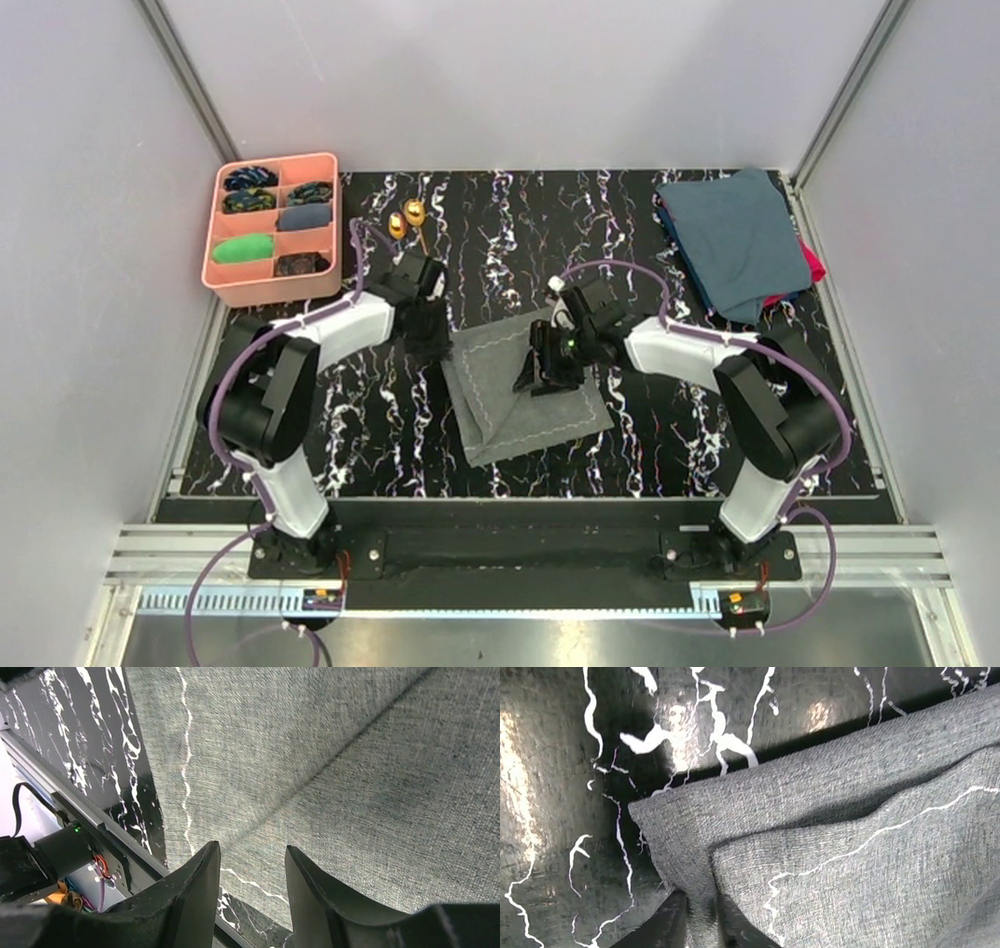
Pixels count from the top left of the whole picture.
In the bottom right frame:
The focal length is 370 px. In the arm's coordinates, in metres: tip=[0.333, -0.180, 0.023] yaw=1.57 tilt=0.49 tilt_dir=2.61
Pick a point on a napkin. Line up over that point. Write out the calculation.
Napkin: at (848, 843)
Where the gripper would land: (701, 898)
Offset right in the picture: about 0.062 m
Offset up in the picture: about 0.021 m
Picture right, in the arm's axes = (cos(yaw), sin(yaw)) = (cos(1.57), sin(1.57)) = (0.001, 1.000)
Picture up, in the arm's axes = (-sin(yaw), cos(yaw)) = (-1.000, 0.001)
Move = offset right * picture right + offset up * picture up = 0.062 * (0.001, 1.000) + 0.021 * (-1.000, 0.001) = (-0.021, 0.062) m
New position = tip + move = (0.333, -0.180) + (-0.021, 0.062) = (0.312, -0.118) m
Length of the move = sqrt((-0.021)^2 + 0.062^2) = 0.065 m
Lined up before the move (within 0.02 m)? 0.065 >= 0.02, so no
